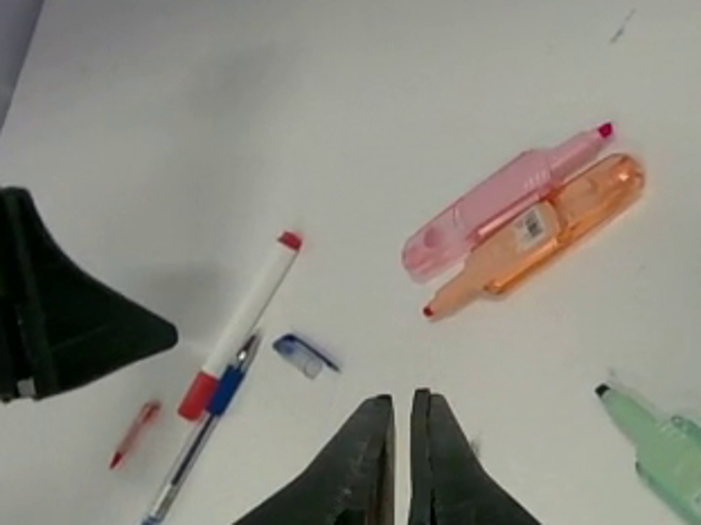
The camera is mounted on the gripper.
**Question:** What's the range from the camera to pixel 616,321 in meters? No need to be exact.
**Answer:** 0.35 m

**Question:** Give me the range from the camera to pixel 118,89. (Unit: meters) No need to be exact.
**Answer:** 0.72 m

**Question:** Which of pixel 264,440 and pixel 305,68 is the camera farther from?
**Answer:** Pixel 305,68

**Question:** Find the depth of pixel 458,50. (Unit: meters) No need to be exact.
**Answer:** 0.46 m

